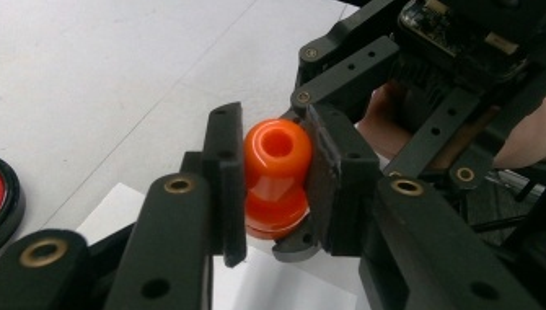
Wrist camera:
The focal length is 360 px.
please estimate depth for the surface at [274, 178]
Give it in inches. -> 3.8
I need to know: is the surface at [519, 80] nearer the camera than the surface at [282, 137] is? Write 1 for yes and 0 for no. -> 0
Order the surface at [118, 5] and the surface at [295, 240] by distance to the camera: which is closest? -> surface at [295, 240]
